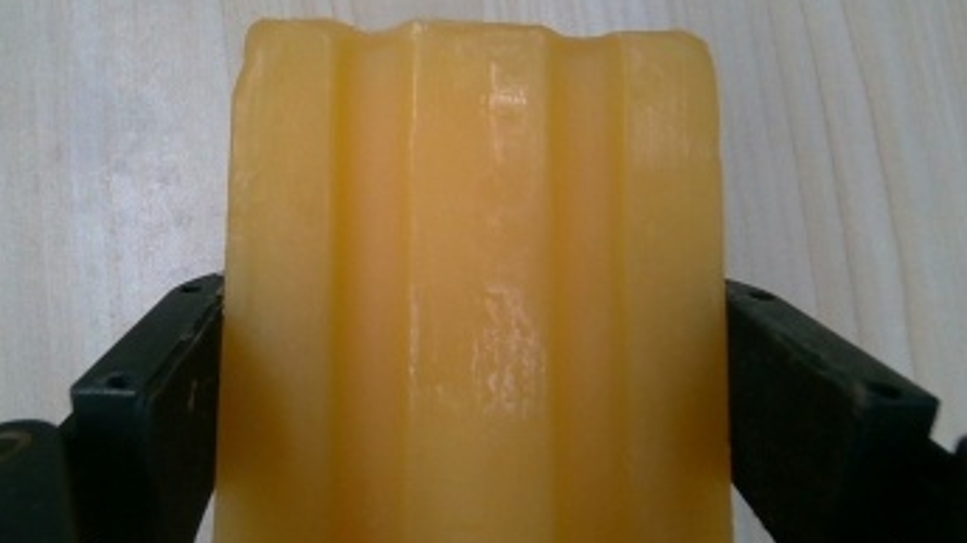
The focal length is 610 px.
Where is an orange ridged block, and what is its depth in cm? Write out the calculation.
Pixel: (473, 400)
Edges: (226, 309), (723, 309)
Span in pixels = 723 - 226 = 497 px
Real span: about 6.5 cm
Depth = focal length * real span / span in pixels = 610 * 6.5 / 497 = 8.0 cm
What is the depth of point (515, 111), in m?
0.079
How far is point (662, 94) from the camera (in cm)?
8.0
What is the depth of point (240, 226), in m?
0.081
